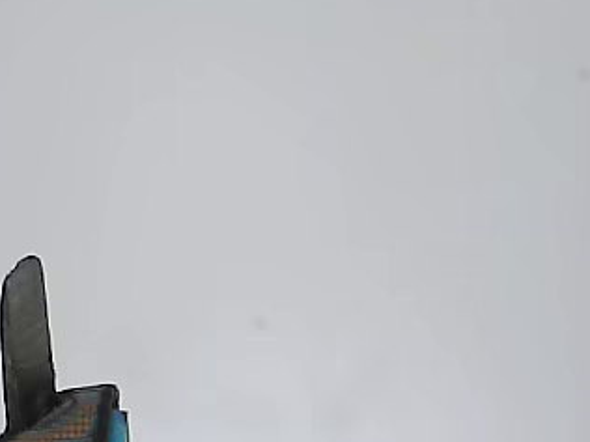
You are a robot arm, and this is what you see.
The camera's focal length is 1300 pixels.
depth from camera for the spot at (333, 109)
around 372 mm
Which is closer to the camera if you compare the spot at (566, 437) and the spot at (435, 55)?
the spot at (566, 437)
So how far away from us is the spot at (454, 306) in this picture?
around 346 mm
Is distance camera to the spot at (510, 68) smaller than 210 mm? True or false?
false
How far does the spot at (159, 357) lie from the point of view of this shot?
around 341 mm
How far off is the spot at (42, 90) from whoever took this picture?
around 377 mm
